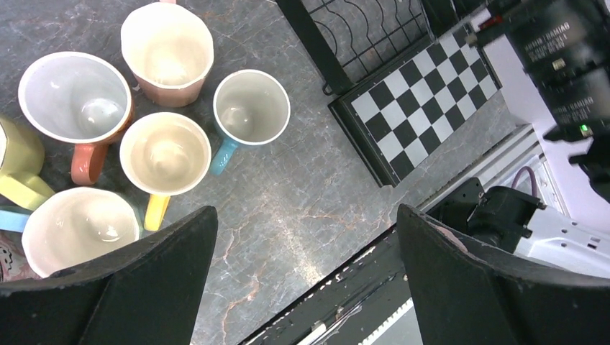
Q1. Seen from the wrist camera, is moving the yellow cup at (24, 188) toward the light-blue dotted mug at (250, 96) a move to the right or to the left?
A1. Right.

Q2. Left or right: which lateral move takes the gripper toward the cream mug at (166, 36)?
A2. Left.

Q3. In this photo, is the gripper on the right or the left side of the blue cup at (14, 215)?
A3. Right.

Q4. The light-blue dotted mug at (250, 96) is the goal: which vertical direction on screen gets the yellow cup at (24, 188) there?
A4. Up.

